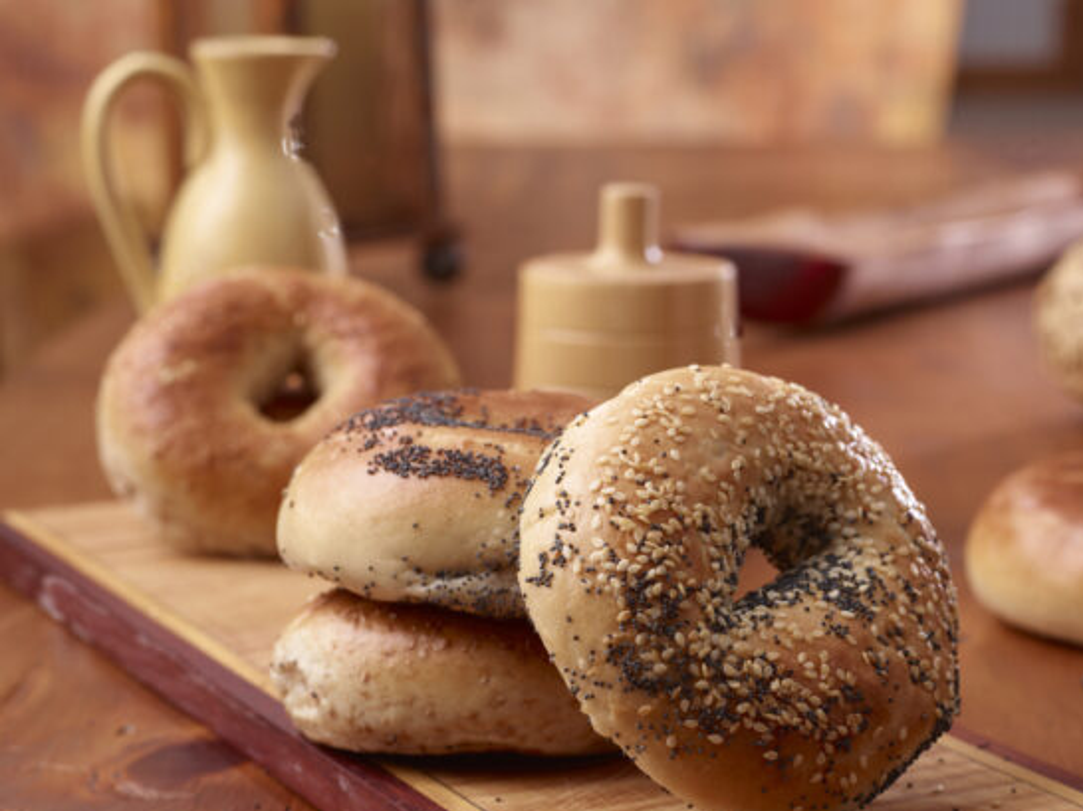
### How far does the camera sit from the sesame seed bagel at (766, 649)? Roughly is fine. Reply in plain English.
Measured from the camera, the sesame seed bagel at (766, 649) is 0.59 metres away.

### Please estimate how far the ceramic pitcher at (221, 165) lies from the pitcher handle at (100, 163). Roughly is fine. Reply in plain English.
As the crow flies, the ceramic pitcher at (221, 165) to the pitcher handle at (100, 163) is 0.06 metres.

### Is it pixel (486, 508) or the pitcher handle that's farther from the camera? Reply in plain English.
Ranking pixel (486, 508) and the pitcher handle by depth, the farther comes out as the pitcher handle.

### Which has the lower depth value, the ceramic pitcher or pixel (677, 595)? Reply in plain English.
Comparing the ceramic pitcher and pixel (677, 595), the smaller distance from the camera belongs to pixel (677, 595).

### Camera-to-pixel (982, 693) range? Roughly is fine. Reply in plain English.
The z-distance from the camera to pixel (982, 693) is 0.74 metres.

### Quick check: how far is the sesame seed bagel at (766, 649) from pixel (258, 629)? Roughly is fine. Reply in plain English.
A straight line from the sesame seed bagel at (766, 649) to pixel (258, 629) would be 0.20 metres long.

